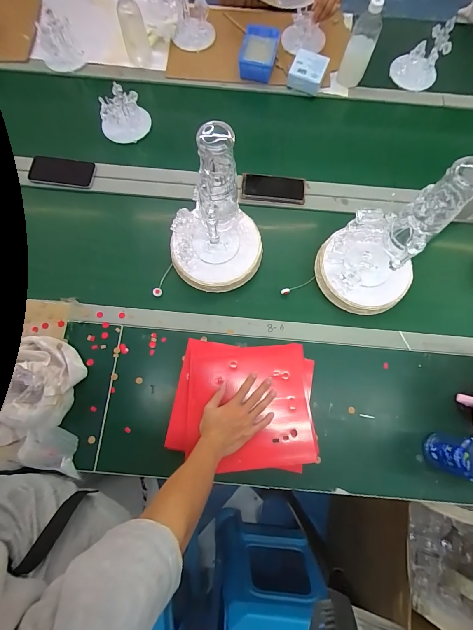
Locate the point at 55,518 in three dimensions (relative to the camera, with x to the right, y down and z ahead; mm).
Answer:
(-273, 308, 448)

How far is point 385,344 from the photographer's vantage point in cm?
66.2

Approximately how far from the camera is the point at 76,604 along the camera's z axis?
0.642 ft

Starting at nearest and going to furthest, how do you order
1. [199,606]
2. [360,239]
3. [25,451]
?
[25,451], [360,239], [199,606]

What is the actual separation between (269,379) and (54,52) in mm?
1062

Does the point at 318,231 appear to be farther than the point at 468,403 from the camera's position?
Yes

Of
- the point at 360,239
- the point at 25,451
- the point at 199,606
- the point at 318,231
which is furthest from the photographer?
the point at 199,606

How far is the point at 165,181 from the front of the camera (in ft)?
2.475

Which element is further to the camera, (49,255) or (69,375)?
(49,255)

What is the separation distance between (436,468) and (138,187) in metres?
0.922

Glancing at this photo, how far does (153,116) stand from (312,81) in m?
0.444

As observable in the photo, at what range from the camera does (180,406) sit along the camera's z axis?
614 mm

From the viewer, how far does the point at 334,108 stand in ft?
2.682

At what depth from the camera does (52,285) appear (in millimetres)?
673

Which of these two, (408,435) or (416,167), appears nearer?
(408,435)

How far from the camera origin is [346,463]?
594 mm

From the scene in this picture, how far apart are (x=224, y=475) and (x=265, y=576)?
27.76 inches

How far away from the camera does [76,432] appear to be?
1.938 ft

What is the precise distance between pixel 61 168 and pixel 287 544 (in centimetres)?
134.1

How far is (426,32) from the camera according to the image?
78.6 centimetres

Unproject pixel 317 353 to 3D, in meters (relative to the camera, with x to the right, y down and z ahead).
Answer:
(0.179, 0.085, 0.654)

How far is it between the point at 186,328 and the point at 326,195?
1.586 ft

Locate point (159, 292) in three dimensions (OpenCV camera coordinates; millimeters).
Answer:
(-177, -52, 679)
